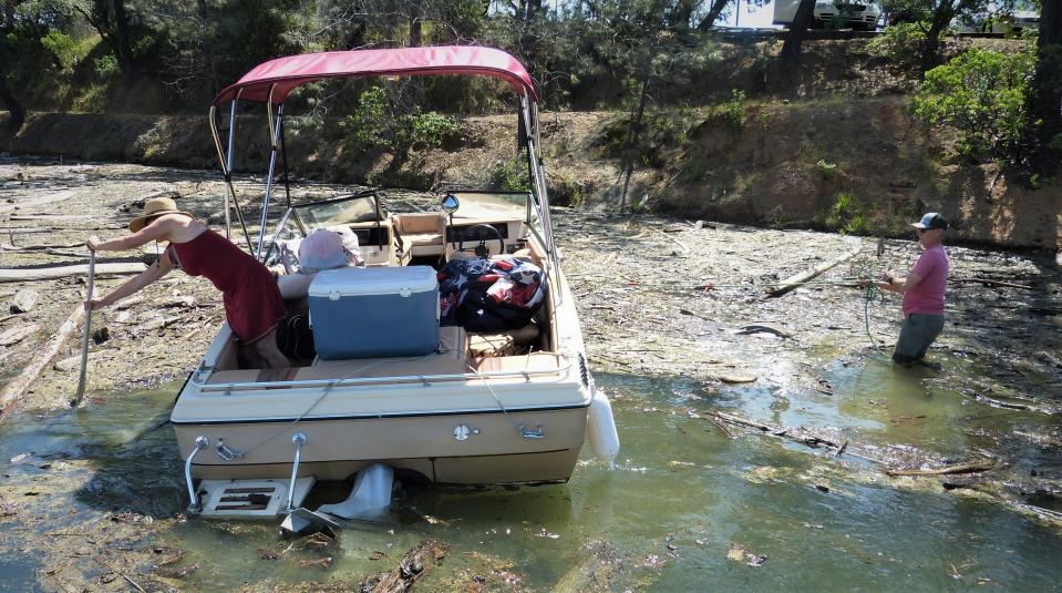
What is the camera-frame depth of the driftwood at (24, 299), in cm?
849.2
